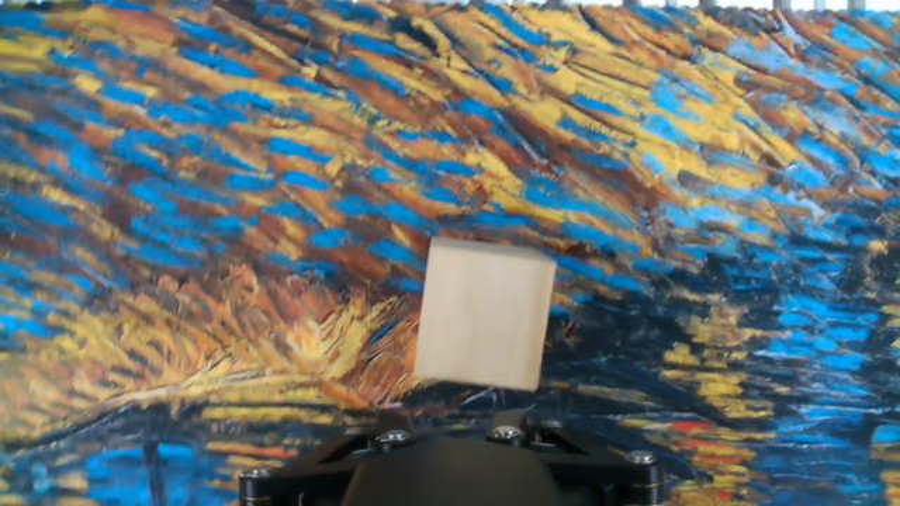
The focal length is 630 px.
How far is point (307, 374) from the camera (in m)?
0.357
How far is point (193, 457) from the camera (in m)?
0.360
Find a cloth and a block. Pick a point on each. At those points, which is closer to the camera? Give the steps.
Cloth: pixel (211, 211), depth: about 34.6 cm
Block: pixel (484, 312), depth: about 29.9 cm
Compare the depths: 29.9 < 34.6
Closer to the camera: block
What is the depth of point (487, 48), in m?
0.342
